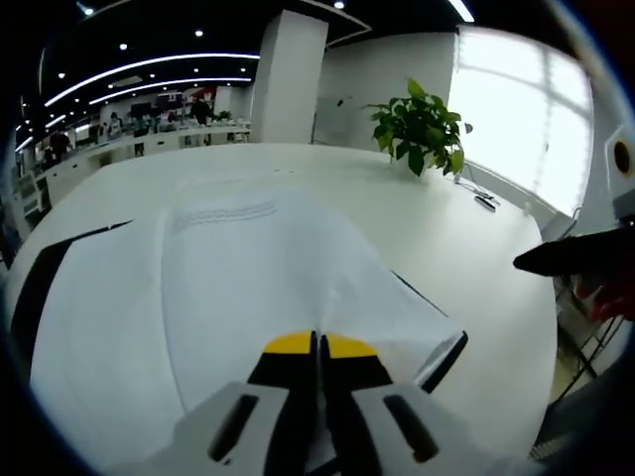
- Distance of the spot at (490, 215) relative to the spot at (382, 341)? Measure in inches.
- approx. 26.5 inches
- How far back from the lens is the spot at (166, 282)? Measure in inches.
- approx. 5.1 inches
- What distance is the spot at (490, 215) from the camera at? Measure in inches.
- approx. 20.3 inches
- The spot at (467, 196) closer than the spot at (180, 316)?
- no
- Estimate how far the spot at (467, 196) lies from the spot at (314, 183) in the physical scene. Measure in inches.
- approx. 25.9 inches
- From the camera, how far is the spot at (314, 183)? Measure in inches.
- approx. 16.4 inches
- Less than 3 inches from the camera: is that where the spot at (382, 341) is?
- no
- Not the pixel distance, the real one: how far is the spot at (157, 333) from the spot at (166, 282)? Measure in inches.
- approx. 1.9 inches
